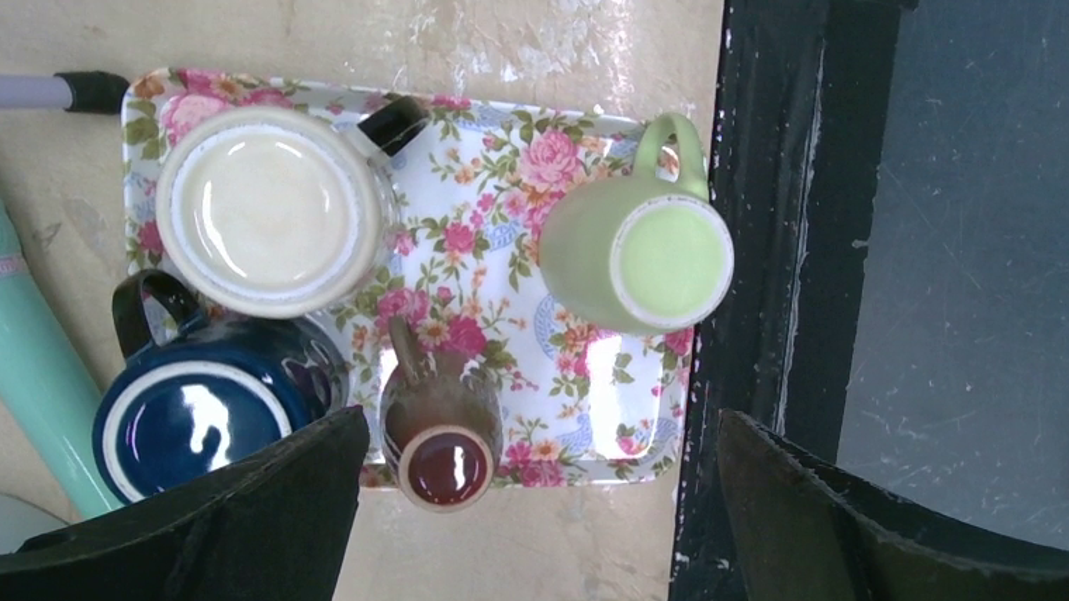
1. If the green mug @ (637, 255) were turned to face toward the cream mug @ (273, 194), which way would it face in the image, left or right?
Left
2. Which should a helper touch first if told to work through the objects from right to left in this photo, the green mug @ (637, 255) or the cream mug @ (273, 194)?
The green mug
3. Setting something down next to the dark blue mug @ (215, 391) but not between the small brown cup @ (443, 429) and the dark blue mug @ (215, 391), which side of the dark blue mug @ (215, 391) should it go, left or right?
Left
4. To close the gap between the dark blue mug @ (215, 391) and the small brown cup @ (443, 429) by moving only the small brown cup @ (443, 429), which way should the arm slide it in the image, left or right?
Left
